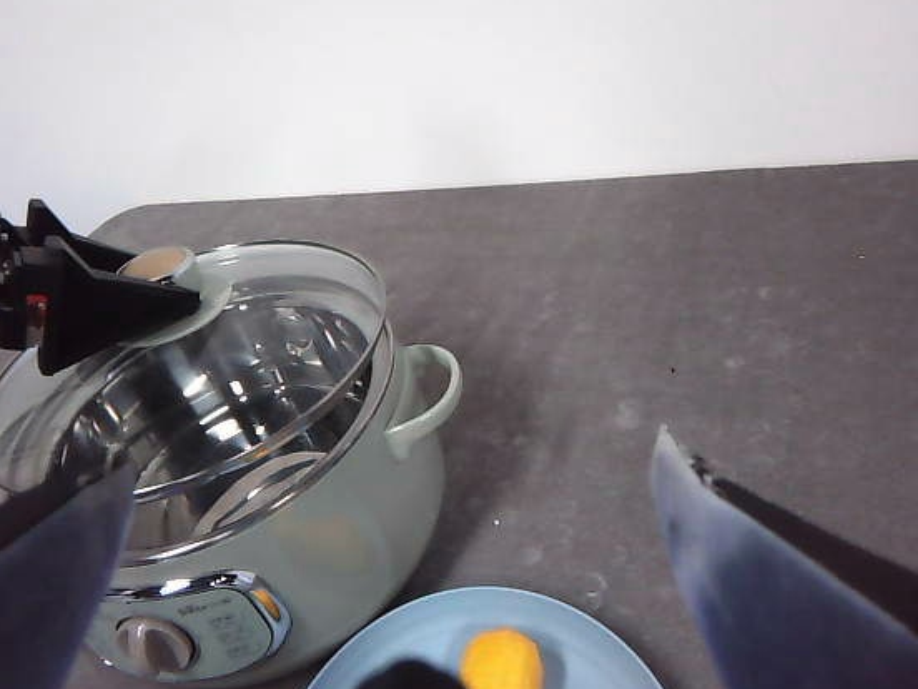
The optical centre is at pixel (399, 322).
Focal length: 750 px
Estimate the corn's position minus the fingertip point, component-wise along the camera axes x right, y down, z forward, in inches. (2.0, 5.6, 9.0)
camera frame is x right, y down, z forward. where is the lid, in inches? (-5.7, 2.2, 20.4)
